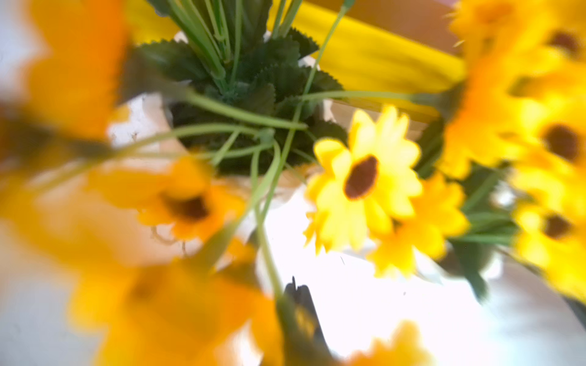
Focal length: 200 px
So how much further back is the spot at [331, 319] than the spot at [308, 317], then? Answer in centimeters.
Answer: 8 cm
Estimate the distance between the camera and the spot at [318, 314]. Answer in centimeters.
Answer: 15 cm
does the camera sit more than 6 cm from the spot at [64, 281]
(Y/N)
Answer: Y
Based on this photo, what's the distance between the spot at [308, 317] and the spot at [368, 58]? Answer in centimeters.
Answer: 26 cm
How far does the camera sit from the spot at [348, 286]? Answer in centimeters.
Answer: 16 cm
How far into the scene is the spot at [368, 58], counting from the camera? Answer in centimeters.
Answer: 24 cm
